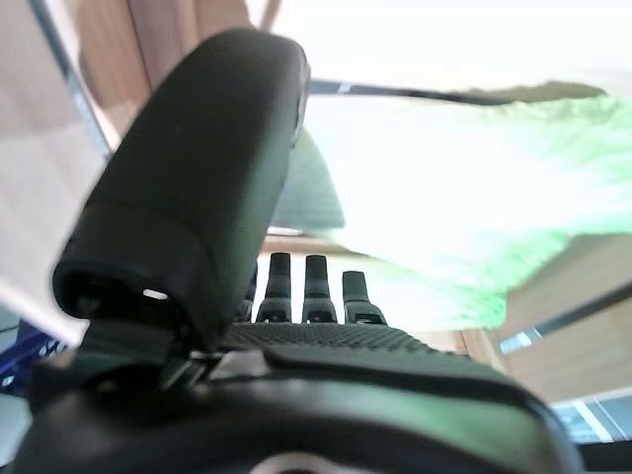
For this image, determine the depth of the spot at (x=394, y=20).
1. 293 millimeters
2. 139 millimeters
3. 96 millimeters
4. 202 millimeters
2
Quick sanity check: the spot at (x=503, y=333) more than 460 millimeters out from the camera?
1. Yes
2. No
2
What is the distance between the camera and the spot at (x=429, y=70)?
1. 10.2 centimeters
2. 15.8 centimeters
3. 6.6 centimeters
2
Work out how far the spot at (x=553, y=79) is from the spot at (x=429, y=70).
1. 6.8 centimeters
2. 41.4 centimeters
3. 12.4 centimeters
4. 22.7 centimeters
1
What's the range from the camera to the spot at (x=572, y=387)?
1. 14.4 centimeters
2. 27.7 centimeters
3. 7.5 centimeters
2
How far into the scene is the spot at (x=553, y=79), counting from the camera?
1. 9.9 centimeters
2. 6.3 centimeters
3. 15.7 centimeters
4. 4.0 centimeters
3
